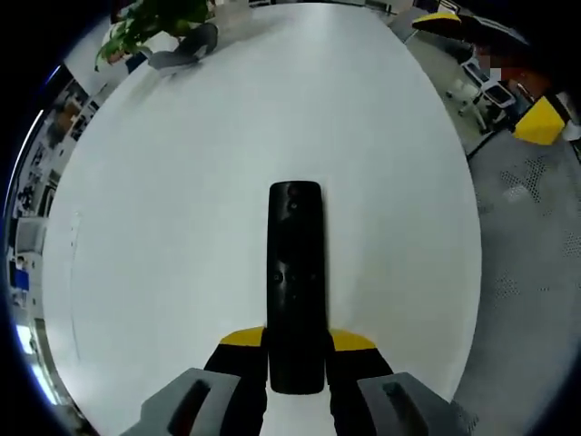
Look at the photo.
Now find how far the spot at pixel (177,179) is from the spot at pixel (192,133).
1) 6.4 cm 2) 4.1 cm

1

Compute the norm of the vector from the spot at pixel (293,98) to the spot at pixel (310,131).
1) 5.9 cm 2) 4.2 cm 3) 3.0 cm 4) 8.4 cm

1

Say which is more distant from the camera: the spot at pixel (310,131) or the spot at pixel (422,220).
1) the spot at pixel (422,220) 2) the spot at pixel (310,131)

2

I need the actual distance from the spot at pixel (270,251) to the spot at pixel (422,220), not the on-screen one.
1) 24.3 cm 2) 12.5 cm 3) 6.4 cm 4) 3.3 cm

2

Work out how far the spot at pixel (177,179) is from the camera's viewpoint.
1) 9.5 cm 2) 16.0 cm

2

